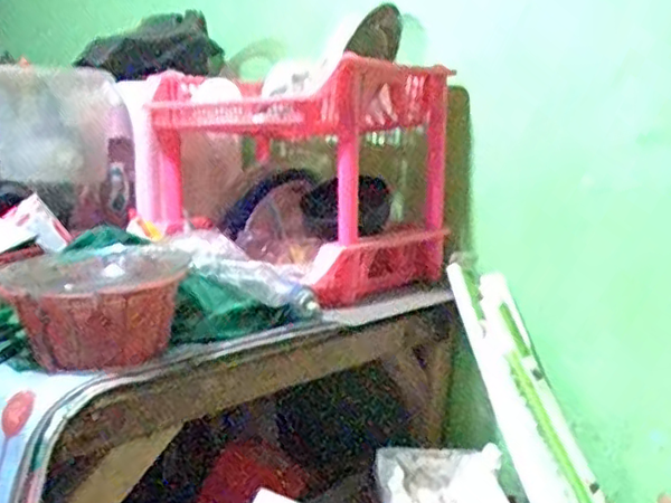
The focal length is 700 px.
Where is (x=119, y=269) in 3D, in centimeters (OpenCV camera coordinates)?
(-27.1, 2.3, 87.5)

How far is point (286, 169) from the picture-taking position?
4.219ft

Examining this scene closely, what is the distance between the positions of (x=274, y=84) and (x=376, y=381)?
1.666ft

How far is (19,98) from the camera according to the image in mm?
1131

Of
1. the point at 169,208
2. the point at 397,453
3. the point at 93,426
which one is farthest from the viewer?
the point at 169,208

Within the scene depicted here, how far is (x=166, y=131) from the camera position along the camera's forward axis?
4.000 ft

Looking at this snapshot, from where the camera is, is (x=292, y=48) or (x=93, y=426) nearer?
(x=93, y=426)

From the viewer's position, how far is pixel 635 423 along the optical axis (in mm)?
1054

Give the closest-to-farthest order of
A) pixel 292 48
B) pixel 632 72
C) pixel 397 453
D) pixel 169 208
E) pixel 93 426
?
pixel 93 426
pixel 632 72
pixel 397 453
pixel 169 208
pixel 292 48

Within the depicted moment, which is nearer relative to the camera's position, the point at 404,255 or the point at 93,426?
the point at 93,426

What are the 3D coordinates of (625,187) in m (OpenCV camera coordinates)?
(0.427, -0.095, 1.031)

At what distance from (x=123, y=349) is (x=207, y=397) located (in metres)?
0.114

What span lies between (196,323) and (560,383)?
1.999 feet

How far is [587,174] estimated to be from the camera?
106.1 centimetres

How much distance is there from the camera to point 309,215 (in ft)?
3.687

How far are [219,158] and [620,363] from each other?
30.30 inches

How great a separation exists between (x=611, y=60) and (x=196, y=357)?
2.358ft

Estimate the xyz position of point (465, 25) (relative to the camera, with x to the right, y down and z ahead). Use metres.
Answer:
(0.211, -0.367, 1.133)

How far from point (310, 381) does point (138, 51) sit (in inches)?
26.48

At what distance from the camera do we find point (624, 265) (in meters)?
1.041

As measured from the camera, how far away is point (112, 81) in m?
1.223

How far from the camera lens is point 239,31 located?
1400mm

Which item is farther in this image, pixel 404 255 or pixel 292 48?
pixel 292 48
